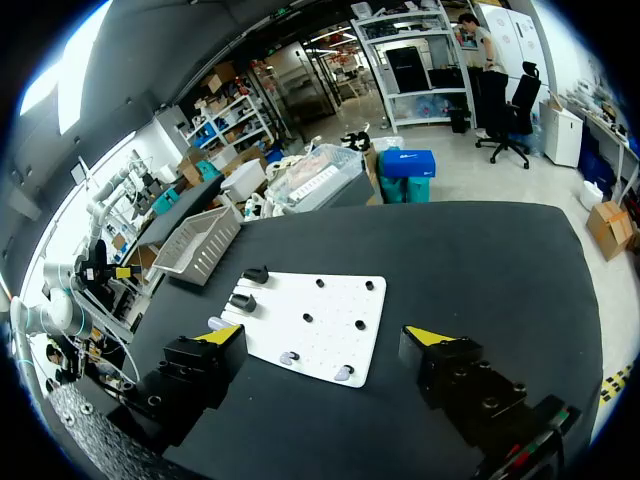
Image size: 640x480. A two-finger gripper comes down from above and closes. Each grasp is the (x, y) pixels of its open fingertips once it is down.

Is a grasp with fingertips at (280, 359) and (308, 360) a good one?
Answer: Yes

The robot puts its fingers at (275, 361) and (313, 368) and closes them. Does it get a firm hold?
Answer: Yes

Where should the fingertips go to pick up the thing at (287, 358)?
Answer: [[287, 350], [300, 371]]

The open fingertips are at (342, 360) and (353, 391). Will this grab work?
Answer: Yes

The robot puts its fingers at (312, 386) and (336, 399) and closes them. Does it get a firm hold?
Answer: No

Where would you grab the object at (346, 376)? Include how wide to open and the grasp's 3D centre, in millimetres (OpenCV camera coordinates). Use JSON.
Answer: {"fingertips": [[335, 370], [361, 382]], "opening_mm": 36, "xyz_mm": [28, 147, 215]}

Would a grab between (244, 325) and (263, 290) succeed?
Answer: Yes

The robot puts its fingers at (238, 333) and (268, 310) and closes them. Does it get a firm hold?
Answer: No

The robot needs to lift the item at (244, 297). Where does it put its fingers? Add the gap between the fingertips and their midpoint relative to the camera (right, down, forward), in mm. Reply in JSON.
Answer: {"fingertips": [[234, 315], [262, 294]], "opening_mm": 69, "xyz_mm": [-137, 98, 353]}

